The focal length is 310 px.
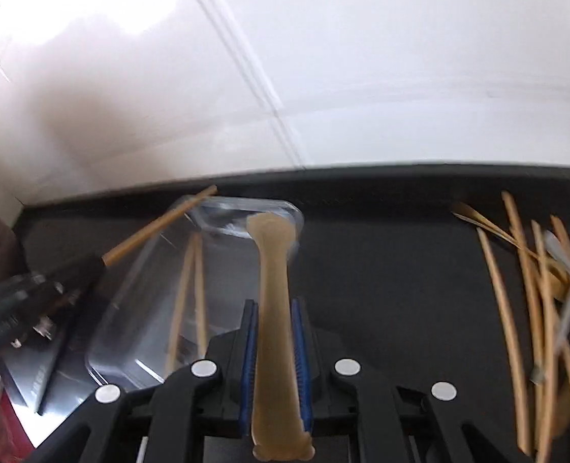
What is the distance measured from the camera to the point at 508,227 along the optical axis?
270 mm

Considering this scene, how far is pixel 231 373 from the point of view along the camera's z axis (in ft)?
0.26

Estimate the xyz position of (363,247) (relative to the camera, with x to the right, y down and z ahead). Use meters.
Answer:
(0.083, 0.017, 0.321)

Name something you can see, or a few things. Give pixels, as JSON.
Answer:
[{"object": "flat wooden utensil", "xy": [274, 286]}, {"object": "clear box", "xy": [152, 306]}]

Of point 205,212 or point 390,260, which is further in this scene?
point 205,212

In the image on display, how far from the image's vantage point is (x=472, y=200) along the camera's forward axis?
11.96 inches

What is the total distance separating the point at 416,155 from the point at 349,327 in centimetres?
19.5

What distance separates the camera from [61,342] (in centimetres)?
41.6

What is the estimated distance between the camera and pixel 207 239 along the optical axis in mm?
422

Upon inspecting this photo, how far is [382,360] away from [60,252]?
0.76 metres

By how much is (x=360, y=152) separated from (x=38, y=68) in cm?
51.6

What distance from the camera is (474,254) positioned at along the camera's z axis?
0.27 m

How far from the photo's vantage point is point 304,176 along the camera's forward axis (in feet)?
1.25

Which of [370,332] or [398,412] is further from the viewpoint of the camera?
[370,332]

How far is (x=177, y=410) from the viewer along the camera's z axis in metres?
0.06

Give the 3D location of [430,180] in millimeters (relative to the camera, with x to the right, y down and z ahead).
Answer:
(159, -56, 314)

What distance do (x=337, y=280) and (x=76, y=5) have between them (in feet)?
1.45

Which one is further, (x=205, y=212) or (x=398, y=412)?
(x=205, y=212)
